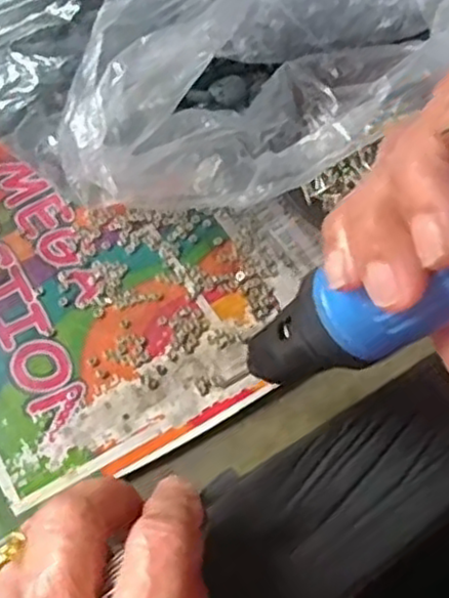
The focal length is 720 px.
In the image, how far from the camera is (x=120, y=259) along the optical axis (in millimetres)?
323

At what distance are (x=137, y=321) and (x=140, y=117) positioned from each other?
8.8cm

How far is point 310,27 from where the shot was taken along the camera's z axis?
35.9 cm

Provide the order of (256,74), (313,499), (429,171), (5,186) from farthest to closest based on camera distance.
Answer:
(256,74) > (5,186) > (313,499) > (429,171)

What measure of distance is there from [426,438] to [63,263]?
169 mm

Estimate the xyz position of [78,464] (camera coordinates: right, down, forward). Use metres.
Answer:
(-0.056, 0.063, 0.276)

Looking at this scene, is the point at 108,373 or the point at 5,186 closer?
the point at 108,373

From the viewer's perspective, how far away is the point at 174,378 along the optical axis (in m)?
0.298

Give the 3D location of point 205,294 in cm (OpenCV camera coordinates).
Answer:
(-0.9, -0.2, 31.8)

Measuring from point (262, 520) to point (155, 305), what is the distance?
0.101 metres

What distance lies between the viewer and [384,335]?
8.10 inches

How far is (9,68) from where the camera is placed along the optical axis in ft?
1.110

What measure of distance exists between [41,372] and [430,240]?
0.180 meters

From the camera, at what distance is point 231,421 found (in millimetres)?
291

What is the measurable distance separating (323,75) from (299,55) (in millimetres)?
21

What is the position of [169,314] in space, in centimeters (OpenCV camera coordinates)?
(-2.4, 0.7, 31.1)

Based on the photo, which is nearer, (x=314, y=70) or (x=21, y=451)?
(x=21, y=451)

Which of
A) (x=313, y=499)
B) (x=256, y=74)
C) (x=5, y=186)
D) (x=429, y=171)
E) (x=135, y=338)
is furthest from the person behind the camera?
(x=256, y=74)

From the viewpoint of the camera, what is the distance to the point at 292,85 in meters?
0.348

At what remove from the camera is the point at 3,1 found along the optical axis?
34.3cm

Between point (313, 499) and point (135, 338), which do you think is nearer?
point (313, 499)

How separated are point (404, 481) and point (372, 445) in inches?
0.65

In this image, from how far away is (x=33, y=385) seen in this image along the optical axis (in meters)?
0.292
